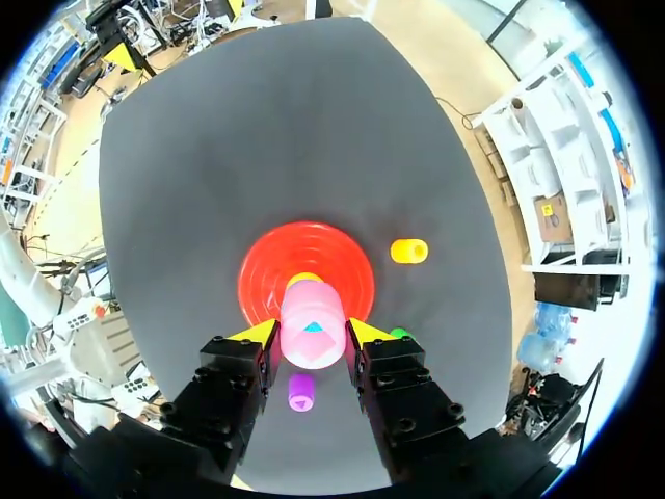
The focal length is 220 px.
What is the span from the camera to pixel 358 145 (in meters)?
0.29

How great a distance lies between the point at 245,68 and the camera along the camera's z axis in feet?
0.94

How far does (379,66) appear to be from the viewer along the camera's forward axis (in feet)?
1.00

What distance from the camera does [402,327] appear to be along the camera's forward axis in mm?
287

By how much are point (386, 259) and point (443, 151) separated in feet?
0.70

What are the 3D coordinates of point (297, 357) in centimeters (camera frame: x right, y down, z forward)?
(-1.1, 5.6, 9.7)

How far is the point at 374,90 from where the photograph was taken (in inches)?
11.86

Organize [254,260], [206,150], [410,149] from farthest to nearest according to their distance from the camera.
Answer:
[410,149] → [206,150] → [254,260]

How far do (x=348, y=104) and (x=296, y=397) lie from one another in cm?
42.3

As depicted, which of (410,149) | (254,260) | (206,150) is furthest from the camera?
(410,149)

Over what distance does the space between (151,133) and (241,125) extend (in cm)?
18.8

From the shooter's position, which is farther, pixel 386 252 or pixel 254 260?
pixel 386 252

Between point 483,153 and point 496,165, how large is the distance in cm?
12.4

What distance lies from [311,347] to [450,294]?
0.29 metres

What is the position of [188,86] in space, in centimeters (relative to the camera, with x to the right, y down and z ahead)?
(-24.7, -29.4, 27.9)

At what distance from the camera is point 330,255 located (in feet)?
0.86

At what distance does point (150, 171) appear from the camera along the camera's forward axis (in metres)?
0.27

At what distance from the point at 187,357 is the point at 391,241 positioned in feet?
1.16

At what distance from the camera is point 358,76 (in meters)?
0.30

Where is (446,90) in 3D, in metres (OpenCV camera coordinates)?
(0.927, -1.114, 1.123)

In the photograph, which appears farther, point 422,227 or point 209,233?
point 422,227

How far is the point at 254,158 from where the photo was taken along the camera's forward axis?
11.14 inches

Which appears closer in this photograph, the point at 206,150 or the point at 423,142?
the point at 206,150
